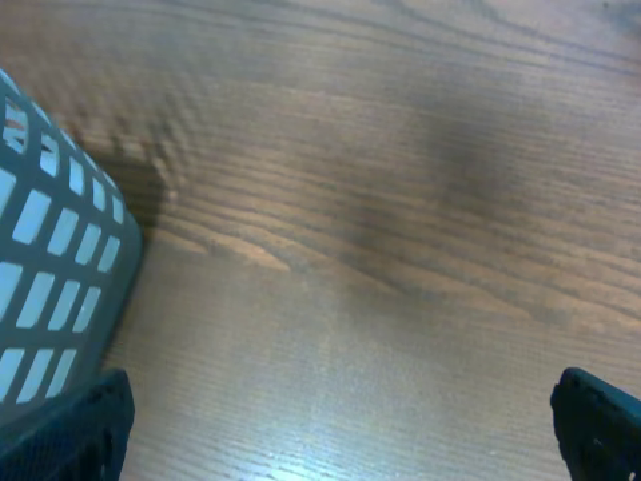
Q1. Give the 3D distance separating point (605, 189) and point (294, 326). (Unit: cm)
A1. 23.5 cm.

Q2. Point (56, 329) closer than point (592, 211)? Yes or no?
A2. Yes.

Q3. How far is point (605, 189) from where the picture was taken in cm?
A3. 29.1 cm.

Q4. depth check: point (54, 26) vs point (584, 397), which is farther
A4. Point (54, 26).

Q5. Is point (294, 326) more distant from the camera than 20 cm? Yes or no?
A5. Yes.

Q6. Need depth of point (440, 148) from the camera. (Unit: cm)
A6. 31.6 cm.

